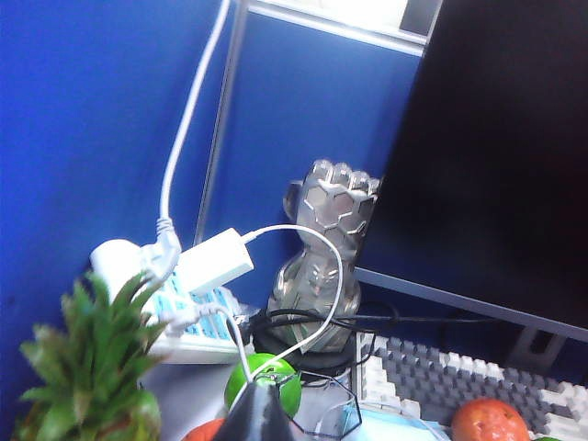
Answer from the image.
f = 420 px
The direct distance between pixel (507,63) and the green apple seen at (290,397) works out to 39.5 cm.
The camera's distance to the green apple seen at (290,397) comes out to 43.2 cm.
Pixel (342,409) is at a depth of 50.8 cm.
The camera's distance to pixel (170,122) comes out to 45.4 cm.
